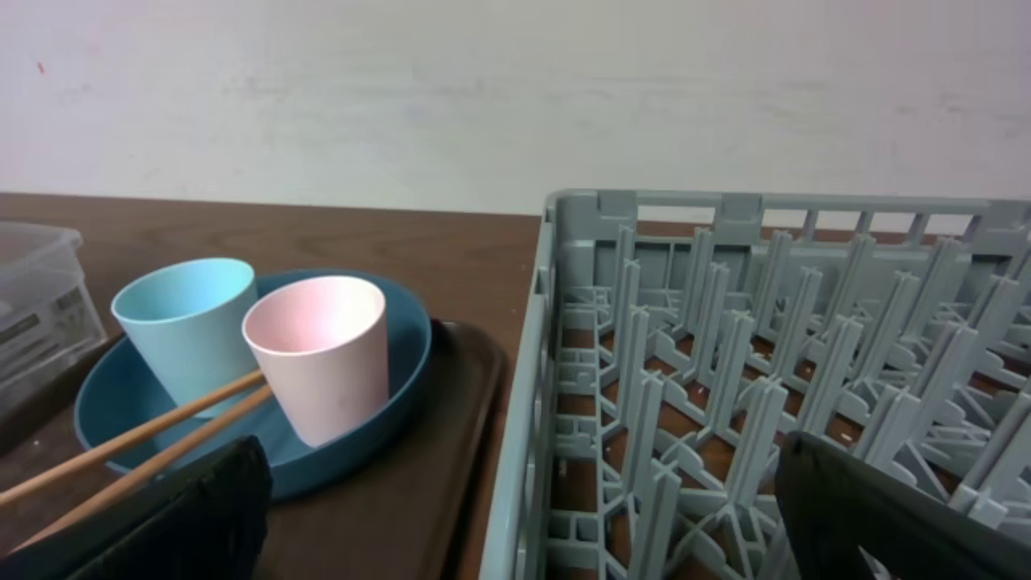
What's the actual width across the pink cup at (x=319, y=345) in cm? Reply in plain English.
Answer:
About 6.7 cm, judging by the image.
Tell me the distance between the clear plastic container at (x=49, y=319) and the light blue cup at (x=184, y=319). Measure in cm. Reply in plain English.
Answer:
15.8 cm
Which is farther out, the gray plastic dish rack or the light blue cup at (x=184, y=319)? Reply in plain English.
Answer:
My answer is the gray plastic dish rack.
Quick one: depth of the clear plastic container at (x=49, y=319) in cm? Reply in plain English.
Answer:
Estimated at 35.1 cm.
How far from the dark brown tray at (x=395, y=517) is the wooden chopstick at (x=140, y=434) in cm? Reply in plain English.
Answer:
Somewhere around 13.2 cm.
